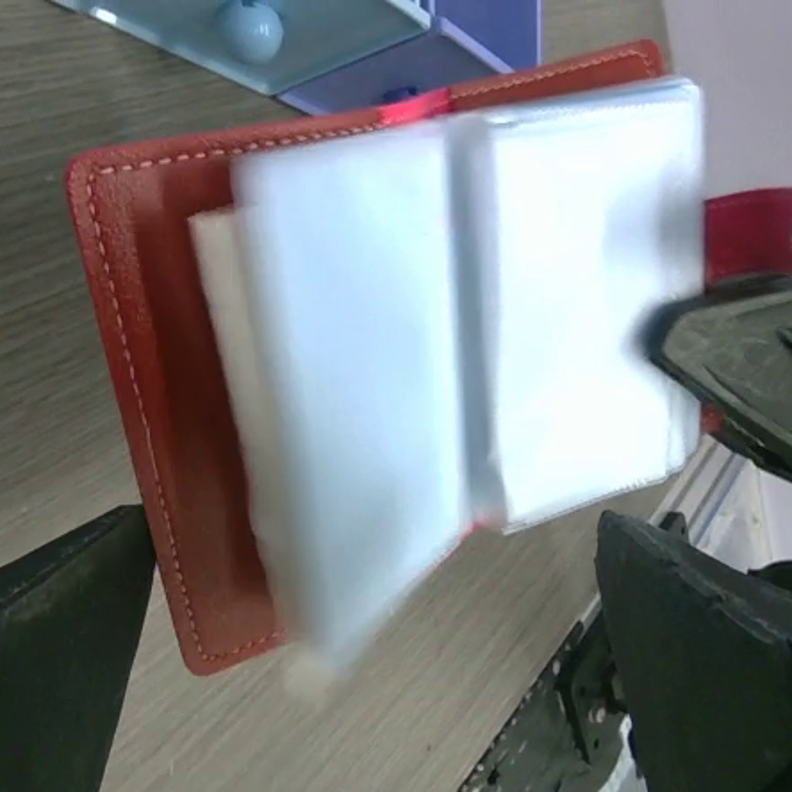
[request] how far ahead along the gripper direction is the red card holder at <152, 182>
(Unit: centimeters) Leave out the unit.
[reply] 2.3
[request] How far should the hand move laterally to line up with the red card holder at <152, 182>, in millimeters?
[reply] 33 to the left
